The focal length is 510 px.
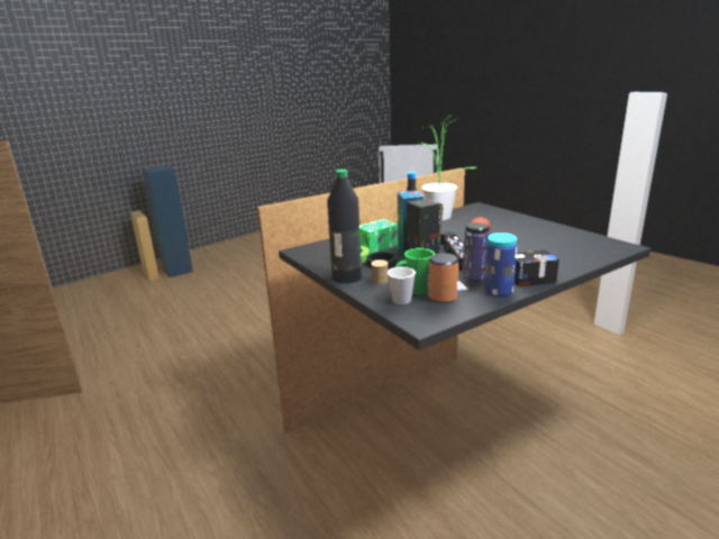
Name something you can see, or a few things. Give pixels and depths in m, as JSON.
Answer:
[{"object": "jar", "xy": [475, 250], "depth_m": 1.369}, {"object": "can", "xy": [443, 277], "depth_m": 1.262}, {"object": "mug", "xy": [418, 268], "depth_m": 1.315}, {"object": "box", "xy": [424, 225], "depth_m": 1.464}]

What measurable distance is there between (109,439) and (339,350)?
1029 mm

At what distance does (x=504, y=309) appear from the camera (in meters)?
1.267

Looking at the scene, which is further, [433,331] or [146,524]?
[146,524]

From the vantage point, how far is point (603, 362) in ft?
8.170

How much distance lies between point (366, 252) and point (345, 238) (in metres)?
0.223

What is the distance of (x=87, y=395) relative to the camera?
240.3 cm

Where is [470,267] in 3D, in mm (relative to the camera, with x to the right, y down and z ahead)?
(305, -5, 1393)

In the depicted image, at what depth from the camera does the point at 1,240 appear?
2106mm

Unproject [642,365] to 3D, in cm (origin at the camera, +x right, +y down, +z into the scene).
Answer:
(137.0, 46.6, 245.1)

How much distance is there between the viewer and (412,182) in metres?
1.673

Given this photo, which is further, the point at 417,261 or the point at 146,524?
the point at 146,524

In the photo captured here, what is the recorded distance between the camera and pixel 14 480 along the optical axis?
1.920 metres

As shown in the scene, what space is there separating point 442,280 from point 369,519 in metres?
0.931

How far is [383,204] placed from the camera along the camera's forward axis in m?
2.023

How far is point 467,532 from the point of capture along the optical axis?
1.627 metres

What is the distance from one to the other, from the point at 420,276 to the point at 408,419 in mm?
1037

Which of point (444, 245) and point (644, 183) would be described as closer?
point (444, 245)
